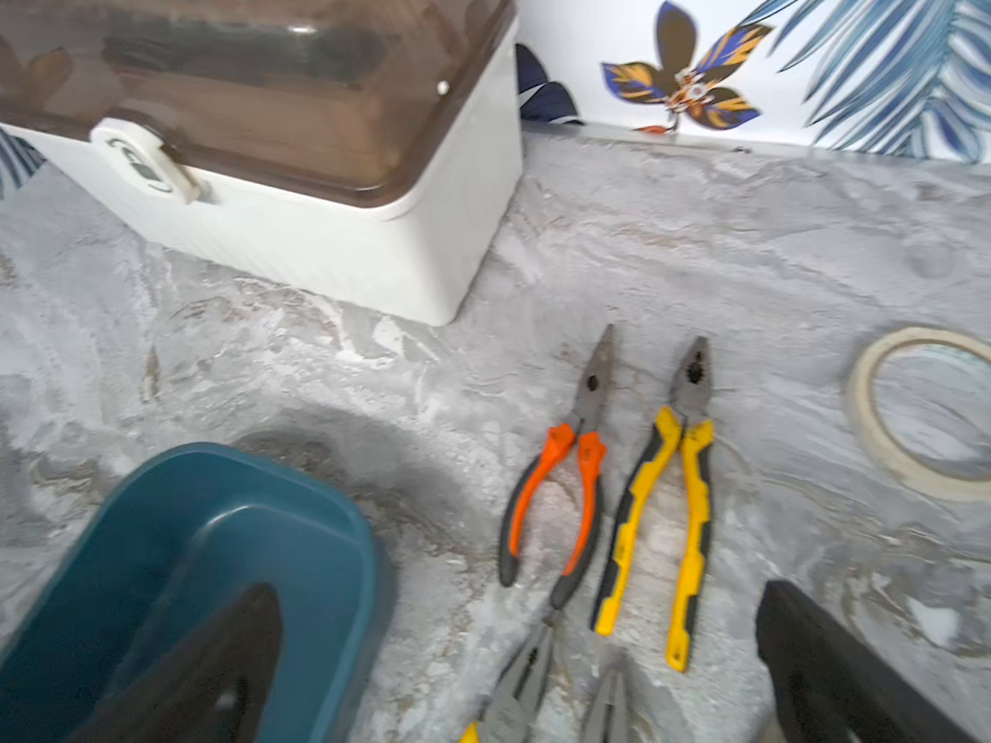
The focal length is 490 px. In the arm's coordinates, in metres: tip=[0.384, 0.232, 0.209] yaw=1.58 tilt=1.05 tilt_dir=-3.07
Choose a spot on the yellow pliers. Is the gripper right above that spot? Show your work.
Yellow pliers: pixel (682, 427)
Spot straight below the gripper: (564, 656)
Gap right in the picture ≈ 0.077 m
Gap up in the picture ≈ 0.112 m
Picture right, in the arm's axes = (cos(yaw), sin(yaw)) = (cos(1.58), sin(1.58)) = (-0.009, 1.000)
Picture up, in the arm's axes = (-sin(yaw), cos(yaw)) = (-1.000, -0.009)
Move = gap right * picture right + gap up * picture up = 0.077 * (-0.009, 1.000) + 0.112 * (-1.000, -0.009) = (-0.113, 0.076) m
New position = tip + move = (0.384, 0.232) + (-0.113, 0.076) = (0.271, 0.308) m
Distance to move = sqrt((-0.113)^2 + 0.076^2) = 0.136 m
Lined up (within 0.02 m)? 0.136 >= 0.02, so no
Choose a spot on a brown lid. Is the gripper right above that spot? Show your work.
Brown lid: pixel (275, 32)
Spot straight below the gripper: (564, 656)
Gap right in the picture ≈ -0.103 m
Gap up in the picture ≈ 0.195 m
Picture right, in the arm's axes = (cos(yaw), sin(yaw)) = (cos(1.58), sin(1.58)) = (-0.009, 1.000)
Picture up, in the arm's axes = (-sin(yaw), cos(yaw)) = (-1.000, -0.009)
Move = gap right * picture right + gap up * picture up = -0.103 * (-0.009, 1.000) + 0.195 * (-1.000, -0.009) = (-0.194, -0.105) m
New position = tip + move = (0.384, 0.232) + (-0.194, -0.105) = (0.190, 0.127) m
Distance to move = sqrt((-0.194)^2 + (-0.105)^2) = 0.221 m
Lined up (within 0.02 m)? 0.221 >= 0.02, so no
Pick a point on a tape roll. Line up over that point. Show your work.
Tape roll: pixel (947, 485)
Spot straight below the gripper: (564, 656)
Gap right in the picture ≈ 0.211 m
Gap up in the picture ≈ 0.075 m
Picture right, in the arm's axes = (cos(yaw), sin(yaw)) = (cos(1.58), sin(1.58)) = (-0.009, 1.000)
Picture up, in the arm's axes = (-sin(yaw), cos(yaw)) = (-1.000, -0.009)
Move = gap right * picture right + gap up * picture up = 0.211 * (-0.009, 1.000) + 0.075 * (-1.000, -0.009) = (-0.077, 0.210) m
New position = tip + move = (0.384, 0.232) + (-0.077, 0.210) = (0.307, 0.442) m
Distance to move = sqrt((-0.077)^2 + 0.210^2) = 0.224 m
Lined up before moving (within 0.02 m)? 0.224 >= 0.02, so no
